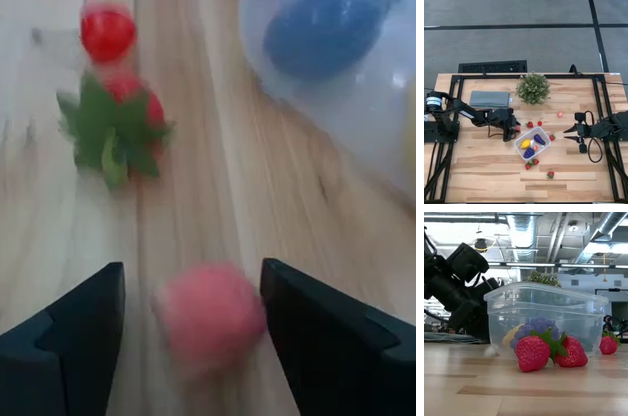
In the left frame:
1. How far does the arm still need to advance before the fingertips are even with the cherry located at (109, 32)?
About 7.8 centimeters
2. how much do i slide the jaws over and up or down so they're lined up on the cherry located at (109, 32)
3.0 centimeters left, then 7.3 centimeters up
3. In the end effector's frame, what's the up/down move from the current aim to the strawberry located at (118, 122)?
4.2 centimeters up
